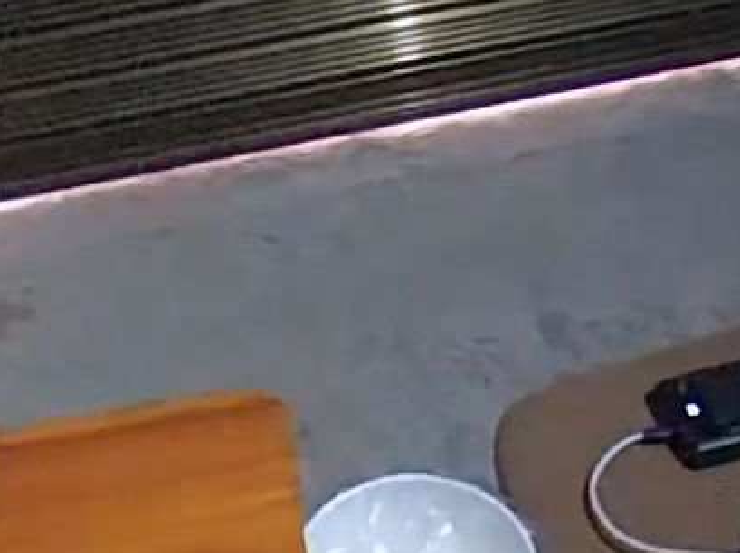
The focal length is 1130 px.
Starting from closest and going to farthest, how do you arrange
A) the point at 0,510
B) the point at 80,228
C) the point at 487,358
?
the point at 0,510
the point at 487,358
the point at 80,228

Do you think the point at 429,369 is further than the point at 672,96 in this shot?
No

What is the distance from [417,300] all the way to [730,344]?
0.73 m

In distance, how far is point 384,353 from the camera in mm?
1605

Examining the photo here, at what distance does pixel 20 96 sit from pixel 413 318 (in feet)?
2.04

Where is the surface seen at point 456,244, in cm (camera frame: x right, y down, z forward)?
(12.7, -4.7, 165.1)

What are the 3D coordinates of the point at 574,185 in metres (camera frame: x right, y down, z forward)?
(0.294, -0.131, 1.621)

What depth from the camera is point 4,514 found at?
49.7 cm

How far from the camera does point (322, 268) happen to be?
165.2 centimetres

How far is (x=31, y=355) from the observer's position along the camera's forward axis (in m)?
1.69

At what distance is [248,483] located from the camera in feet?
1.62

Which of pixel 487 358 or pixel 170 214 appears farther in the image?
pixel 170 214

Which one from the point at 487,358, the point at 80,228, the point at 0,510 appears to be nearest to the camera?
the point at 0,510

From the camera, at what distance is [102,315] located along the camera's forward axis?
66.41 inches

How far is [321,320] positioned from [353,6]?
3.874 feet

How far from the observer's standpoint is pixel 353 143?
1740 mm

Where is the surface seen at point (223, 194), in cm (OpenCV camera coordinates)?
(-22.7, -12.7, 173.7)

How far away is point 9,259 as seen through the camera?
5.597 ft

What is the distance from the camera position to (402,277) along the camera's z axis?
5.362 feet

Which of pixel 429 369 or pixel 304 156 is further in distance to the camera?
pixel 304 156

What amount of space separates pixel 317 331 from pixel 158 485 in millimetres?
1212

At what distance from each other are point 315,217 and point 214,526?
1.20 m

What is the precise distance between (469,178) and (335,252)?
23.1cm
